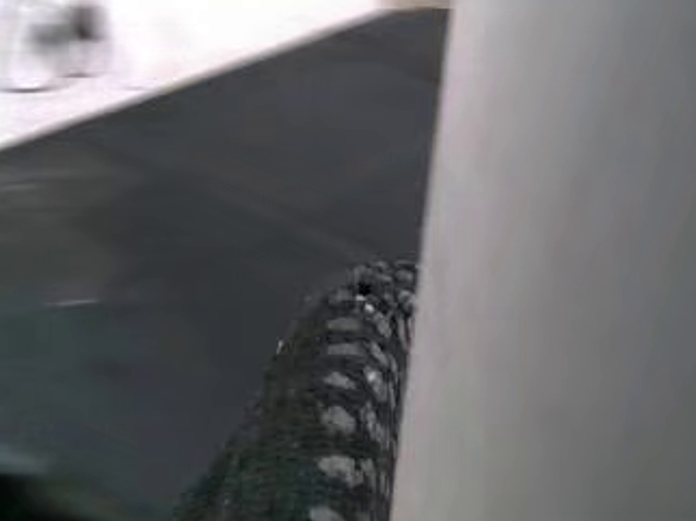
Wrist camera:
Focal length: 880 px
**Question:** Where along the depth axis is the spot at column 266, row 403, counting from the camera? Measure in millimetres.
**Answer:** I'd estimate 74 millimetres.

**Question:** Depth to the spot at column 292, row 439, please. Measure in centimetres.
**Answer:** It's about 6.7 centimetres away.

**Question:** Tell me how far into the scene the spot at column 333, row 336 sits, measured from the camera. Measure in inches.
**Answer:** Depth: 3.1 inches.

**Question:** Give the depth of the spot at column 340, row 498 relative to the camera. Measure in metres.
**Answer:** Estimated at 0.065 metres.

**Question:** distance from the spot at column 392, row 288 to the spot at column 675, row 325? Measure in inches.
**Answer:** It comes to 1.8 inches.

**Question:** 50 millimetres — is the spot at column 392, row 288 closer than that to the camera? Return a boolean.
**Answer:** false

